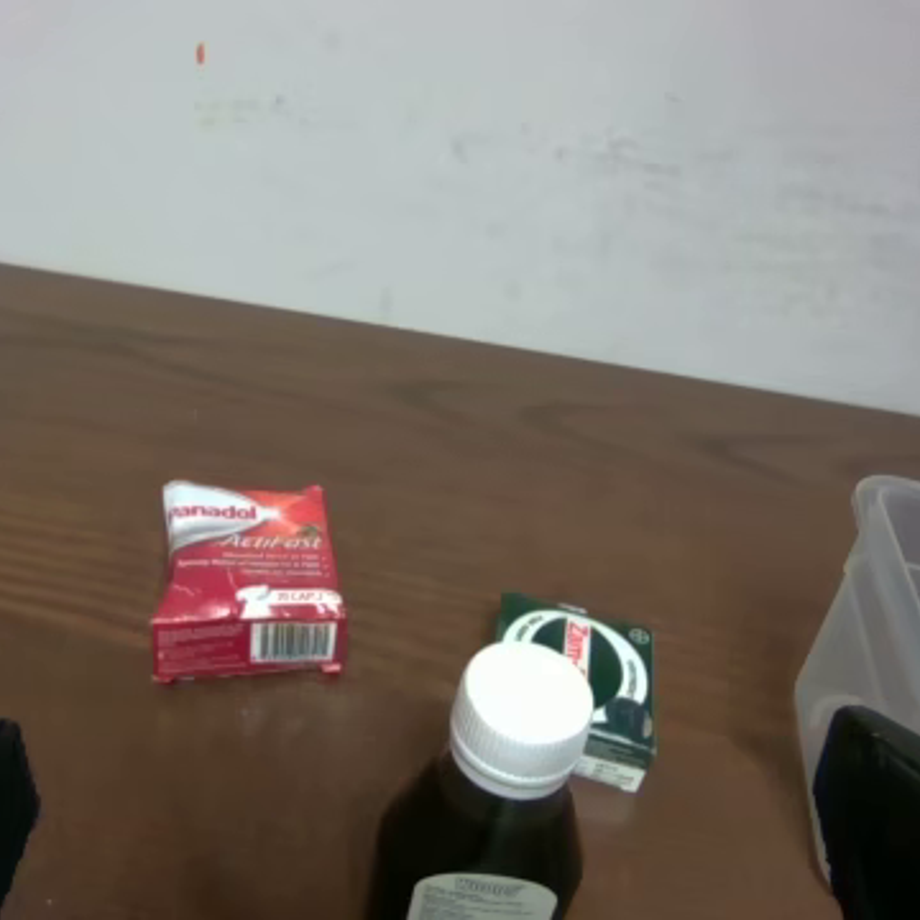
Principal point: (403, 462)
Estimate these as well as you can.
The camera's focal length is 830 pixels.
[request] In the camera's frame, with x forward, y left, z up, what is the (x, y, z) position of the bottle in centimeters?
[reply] (18.6, -1.6, -8.5)
